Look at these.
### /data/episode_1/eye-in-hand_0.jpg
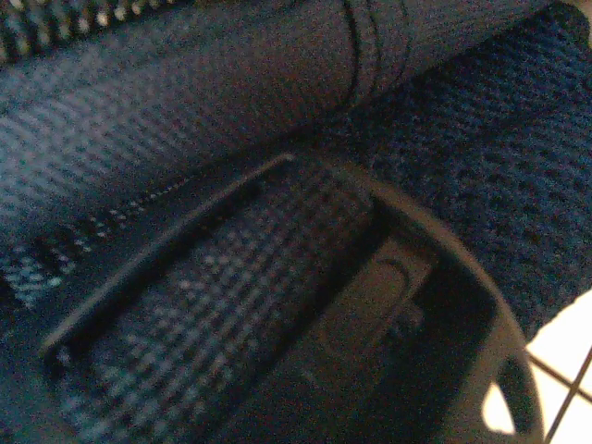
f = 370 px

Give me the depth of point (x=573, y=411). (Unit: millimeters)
Estimated at 148 millimeters.

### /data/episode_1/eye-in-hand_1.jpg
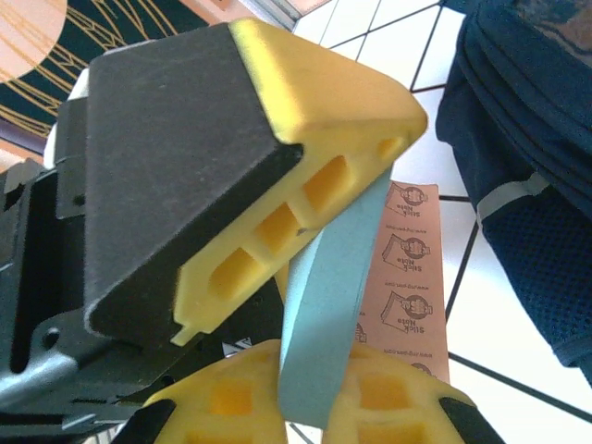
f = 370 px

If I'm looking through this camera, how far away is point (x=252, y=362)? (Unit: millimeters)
Around 78 millimeters.

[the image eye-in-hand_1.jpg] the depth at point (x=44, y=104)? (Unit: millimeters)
Point (x=44, y=104) sits about 485 millimeters away.

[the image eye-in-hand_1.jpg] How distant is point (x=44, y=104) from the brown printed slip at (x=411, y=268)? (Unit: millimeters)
~552 millimeters

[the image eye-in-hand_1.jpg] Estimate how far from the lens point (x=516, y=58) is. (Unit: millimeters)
I'd estimate 179 millimeters.

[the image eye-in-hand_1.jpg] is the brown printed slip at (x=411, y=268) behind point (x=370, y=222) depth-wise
Yes.

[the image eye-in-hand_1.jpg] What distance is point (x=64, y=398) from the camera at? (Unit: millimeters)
It's about 54 millimeters away.

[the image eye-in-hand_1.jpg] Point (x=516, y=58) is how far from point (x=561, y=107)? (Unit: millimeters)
Estimated: 42 millimeters.

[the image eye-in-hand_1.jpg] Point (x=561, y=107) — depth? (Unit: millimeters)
Its depth is about 153 millimeters.

